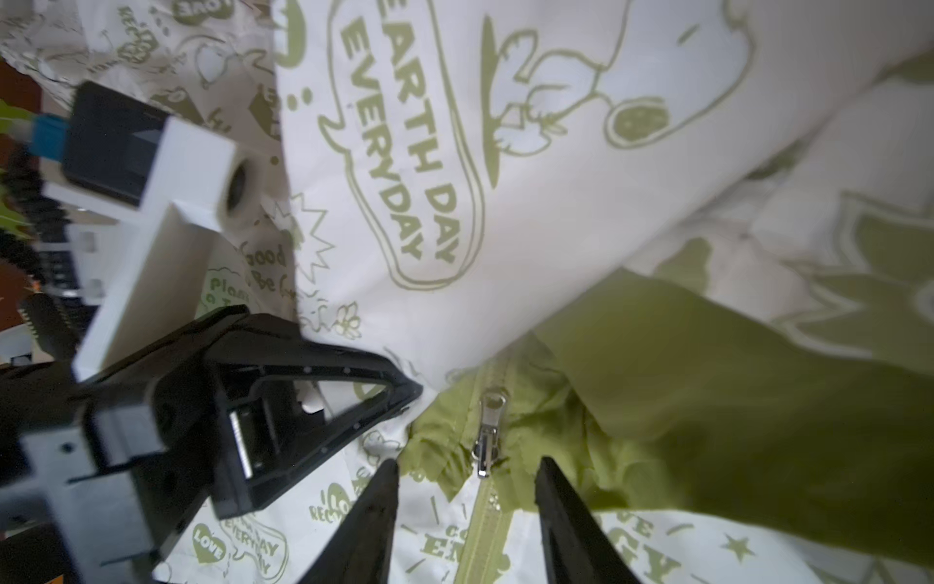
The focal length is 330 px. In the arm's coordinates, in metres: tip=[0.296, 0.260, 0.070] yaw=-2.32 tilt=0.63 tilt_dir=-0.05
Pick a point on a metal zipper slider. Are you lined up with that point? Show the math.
Metal zipper slider: pixel (491, 400)
Going straight down, the gripper lands at: (513, 422)
Error right in the picture ≈ -0.010 m
Error up in the picture ≈ 0.007 m
Picture right, in the arm's axes = (cos(yaw), sin(yaw)) = (cos(-2.32), sin(-2.32)) = (-0.681, -0.732)
Picture up, in the arm's axes = (-sin(yaw), cos(yaw)) = (0.732, -0.681)
Move = error right × picture right + error up × picture up = -0.010 × (-0.681, -0.732) + 0.007 × (0.732, -0.681) = (0.012, 0.003) m
Goal = tip + move = (0.296, 0.260) + (0.012, 0.003) = (0.308, 0.263) m
Length of the move = √(0.012² + 0.003²) = 0.012 m
Lined up (within 0.02 m)? 0.012 < 0.02, so yes
